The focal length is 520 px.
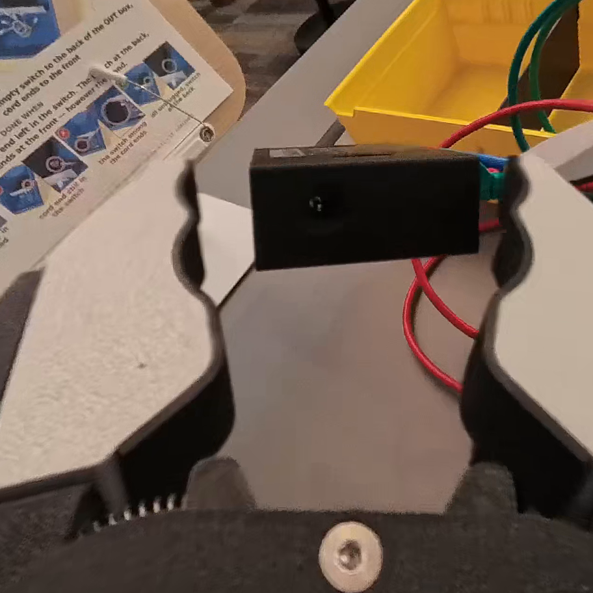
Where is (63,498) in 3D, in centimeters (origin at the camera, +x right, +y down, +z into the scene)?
(-2.5, 2.1, 6.7)

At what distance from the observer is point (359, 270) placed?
45.1 centimetres

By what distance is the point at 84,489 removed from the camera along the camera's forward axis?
68mm

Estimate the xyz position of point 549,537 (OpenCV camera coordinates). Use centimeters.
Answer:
(2.5, 2.3, 5.4)

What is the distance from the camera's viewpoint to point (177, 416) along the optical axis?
73 mm

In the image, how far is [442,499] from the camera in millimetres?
332

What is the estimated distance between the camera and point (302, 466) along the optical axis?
15.14 inches

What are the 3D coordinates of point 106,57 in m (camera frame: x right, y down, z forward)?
(-0.141, -0.183, 0.385)

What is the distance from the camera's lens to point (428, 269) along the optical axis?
0.415 metres

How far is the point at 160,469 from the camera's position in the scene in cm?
7.5

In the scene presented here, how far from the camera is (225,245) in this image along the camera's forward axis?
544mm

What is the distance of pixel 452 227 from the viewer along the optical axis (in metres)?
0.134
